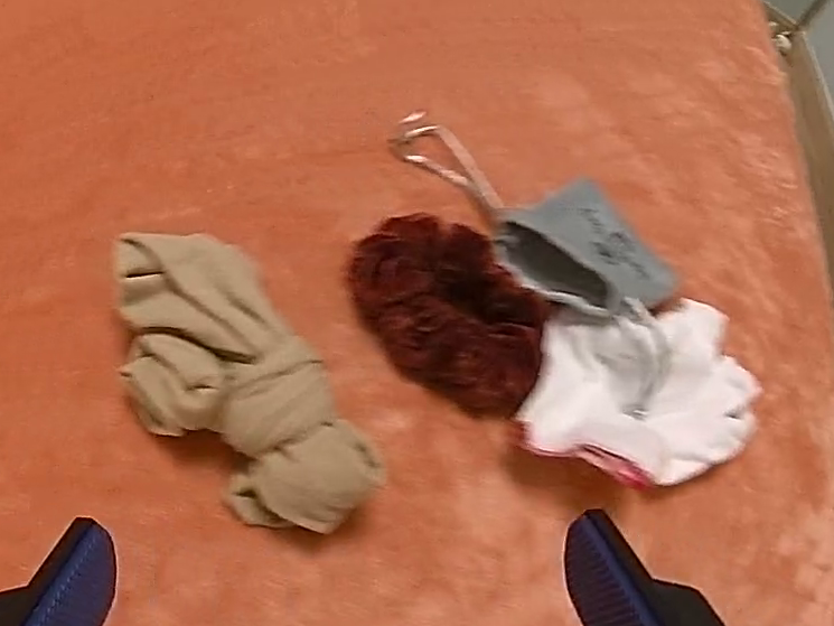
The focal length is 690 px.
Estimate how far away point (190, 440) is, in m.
0.23
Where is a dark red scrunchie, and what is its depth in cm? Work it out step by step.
Pixel: (447, 315)
Edges: (376, 231), (526, 397)
Size in pixels = √((526 − 376)² + (397 − 231)²) = 224 px
Actual size ≈ 8.5 cm
Depth = focal length × actual size / size in pixels = 690 × 8.5 / 224 = 26.2 cm
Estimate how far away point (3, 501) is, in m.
0.20
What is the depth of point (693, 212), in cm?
35.5
